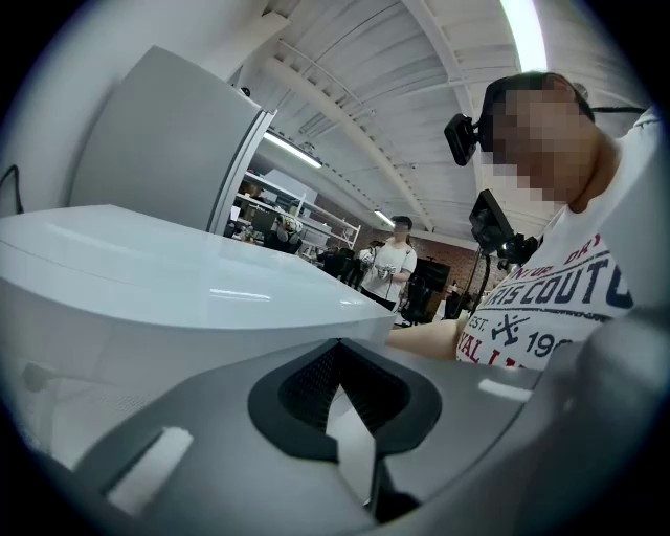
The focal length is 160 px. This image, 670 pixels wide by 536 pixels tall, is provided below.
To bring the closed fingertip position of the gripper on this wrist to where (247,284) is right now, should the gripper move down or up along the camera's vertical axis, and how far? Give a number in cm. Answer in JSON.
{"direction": "up", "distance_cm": 3.6}

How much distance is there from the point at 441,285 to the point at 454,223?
1.751m

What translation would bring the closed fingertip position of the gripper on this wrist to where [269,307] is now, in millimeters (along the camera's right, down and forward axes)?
(-57, -22, 0)

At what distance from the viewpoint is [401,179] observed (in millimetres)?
2812

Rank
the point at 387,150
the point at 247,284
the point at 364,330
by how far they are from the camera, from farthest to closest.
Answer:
the point at 387,150
the point at 364,330
the point at 247,284

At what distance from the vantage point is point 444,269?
372.8 centimetres

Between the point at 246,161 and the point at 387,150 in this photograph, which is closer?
the point at 246,161

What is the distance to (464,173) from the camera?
6.192ft

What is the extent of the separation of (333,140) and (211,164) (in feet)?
9.351

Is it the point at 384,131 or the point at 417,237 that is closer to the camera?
the point at 384,131

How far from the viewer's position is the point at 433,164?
2084 millimetres

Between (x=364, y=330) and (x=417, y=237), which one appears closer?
(x=364, y=330)

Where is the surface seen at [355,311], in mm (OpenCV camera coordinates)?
(21, 52, 170)

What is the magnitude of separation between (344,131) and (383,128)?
0.559 m

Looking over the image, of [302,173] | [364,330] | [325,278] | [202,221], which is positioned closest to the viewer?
[364,330]

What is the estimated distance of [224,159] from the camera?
1.376 feet

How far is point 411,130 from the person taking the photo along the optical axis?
63.57 inches

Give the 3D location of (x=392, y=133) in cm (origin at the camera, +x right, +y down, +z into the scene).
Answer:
(81.1, -190.4, 182.4)

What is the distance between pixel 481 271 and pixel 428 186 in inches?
108.47

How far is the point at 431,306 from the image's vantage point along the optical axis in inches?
153.61

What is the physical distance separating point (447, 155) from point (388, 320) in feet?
9.043

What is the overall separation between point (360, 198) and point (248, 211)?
3031mm

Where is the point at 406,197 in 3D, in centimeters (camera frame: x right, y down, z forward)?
(157.2, -150.4, 318.7)

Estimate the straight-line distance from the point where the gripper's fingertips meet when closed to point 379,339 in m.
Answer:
0.113

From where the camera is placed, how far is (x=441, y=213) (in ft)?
11.434

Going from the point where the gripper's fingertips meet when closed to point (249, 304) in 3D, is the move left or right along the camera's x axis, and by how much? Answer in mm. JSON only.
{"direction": "left", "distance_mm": 69}

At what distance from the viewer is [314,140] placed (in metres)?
2.598
